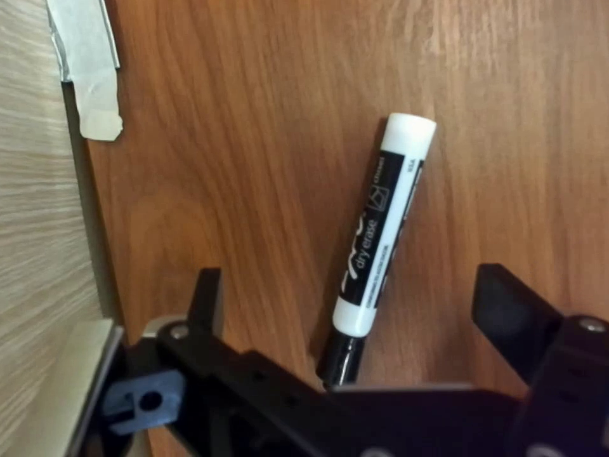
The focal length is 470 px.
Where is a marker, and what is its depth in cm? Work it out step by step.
Location: (409, 129)
Endpoints: (352, 245), (391, 258)
Size in the image = sqrt((391 - 352)**2 + (258 - 245)**2) = 41 px
Actual size ~ 1.6 cm
Distance from the camera = focal length * actual size / size in the image = 470 * 1.6 / 41 = 18.3 cm
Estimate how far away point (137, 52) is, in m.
0.214
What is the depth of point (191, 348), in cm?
10.7
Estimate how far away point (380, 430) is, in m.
0.075
